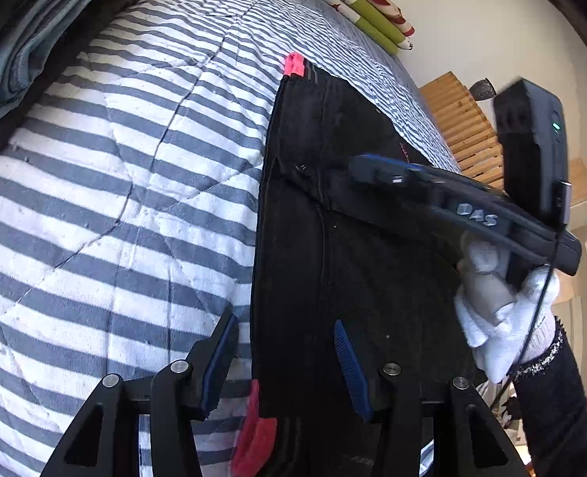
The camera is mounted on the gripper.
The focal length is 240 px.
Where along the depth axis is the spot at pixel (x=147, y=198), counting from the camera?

0.095 meters.

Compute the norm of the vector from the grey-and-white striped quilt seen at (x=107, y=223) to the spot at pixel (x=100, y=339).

0.048 meters.

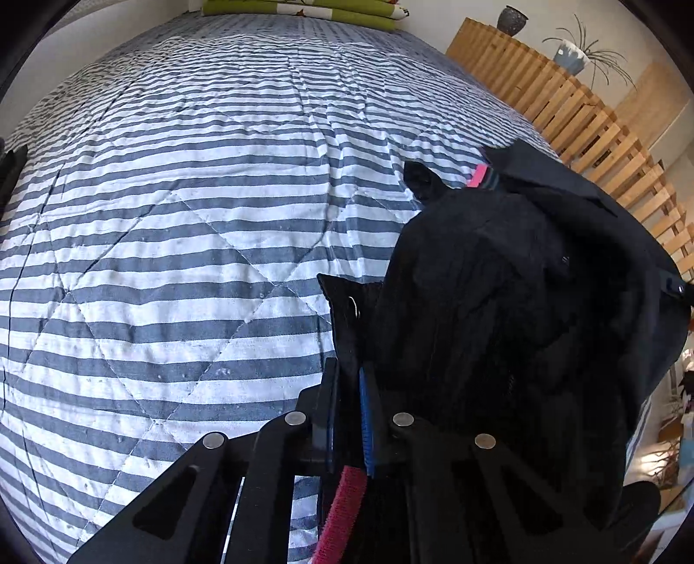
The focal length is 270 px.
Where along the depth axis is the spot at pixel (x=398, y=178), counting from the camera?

0.213 meters.

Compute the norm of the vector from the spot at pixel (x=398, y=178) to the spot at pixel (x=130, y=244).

0.215 meters.

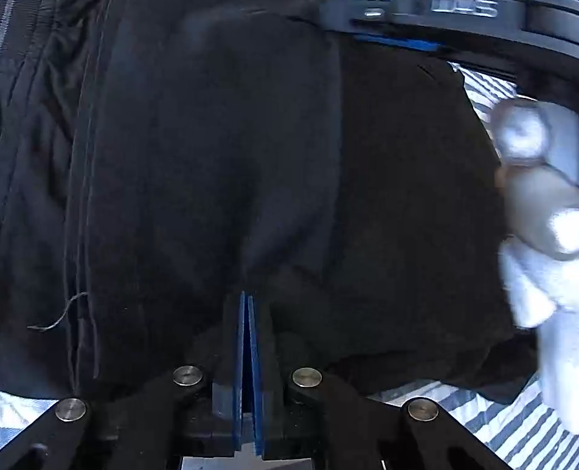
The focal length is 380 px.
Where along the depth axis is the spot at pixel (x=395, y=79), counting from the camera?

0.201 meters.

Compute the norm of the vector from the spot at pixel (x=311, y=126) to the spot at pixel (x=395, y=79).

0.086 meters.

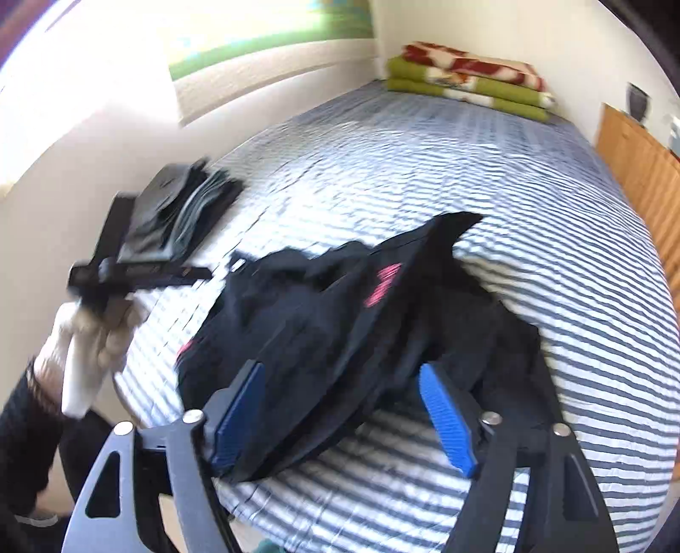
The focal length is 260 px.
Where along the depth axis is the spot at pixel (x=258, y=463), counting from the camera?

0.206 meters.

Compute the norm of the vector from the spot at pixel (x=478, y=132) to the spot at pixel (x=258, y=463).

1.019 meters.

